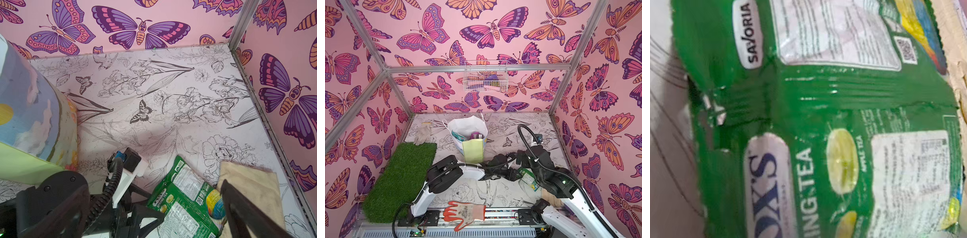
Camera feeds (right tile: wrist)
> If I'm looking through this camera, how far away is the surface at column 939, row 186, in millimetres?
141 millimetres from the camera.
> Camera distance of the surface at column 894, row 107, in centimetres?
Its depth is about 11.9 centimetres.
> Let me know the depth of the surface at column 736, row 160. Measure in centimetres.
I'd estimate 9.2 centimetres.
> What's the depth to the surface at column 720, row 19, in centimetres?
9.8 centimetres or so.
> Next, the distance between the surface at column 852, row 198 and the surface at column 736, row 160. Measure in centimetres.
3.6 centimetres
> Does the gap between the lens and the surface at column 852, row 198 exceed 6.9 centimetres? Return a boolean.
True
